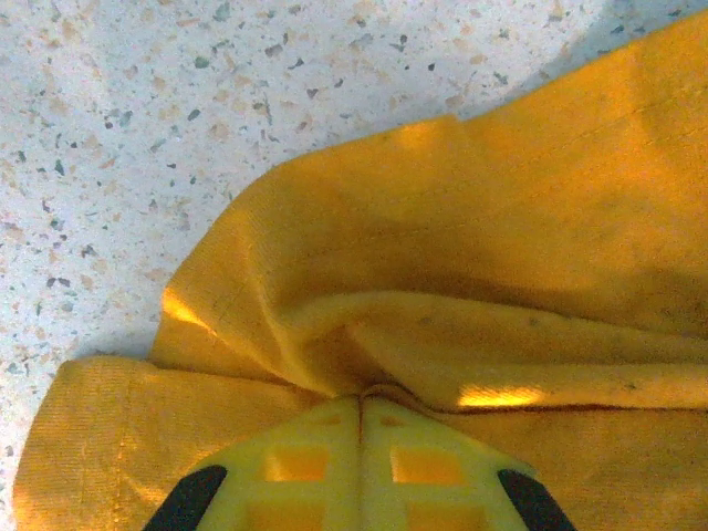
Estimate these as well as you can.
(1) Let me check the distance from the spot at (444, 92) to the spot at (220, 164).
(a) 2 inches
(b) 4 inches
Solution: (a)
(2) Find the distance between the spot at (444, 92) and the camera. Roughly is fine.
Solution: 4 inches.
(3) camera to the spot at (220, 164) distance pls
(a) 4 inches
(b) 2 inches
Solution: (a)
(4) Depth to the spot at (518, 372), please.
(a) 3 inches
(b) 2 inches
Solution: (a)
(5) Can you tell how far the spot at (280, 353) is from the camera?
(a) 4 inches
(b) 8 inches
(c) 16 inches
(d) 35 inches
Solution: (a)
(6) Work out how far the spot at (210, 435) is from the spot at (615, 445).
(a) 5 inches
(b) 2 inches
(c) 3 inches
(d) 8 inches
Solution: (c)
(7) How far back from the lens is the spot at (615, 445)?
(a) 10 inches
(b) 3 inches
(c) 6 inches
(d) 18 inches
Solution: (b)
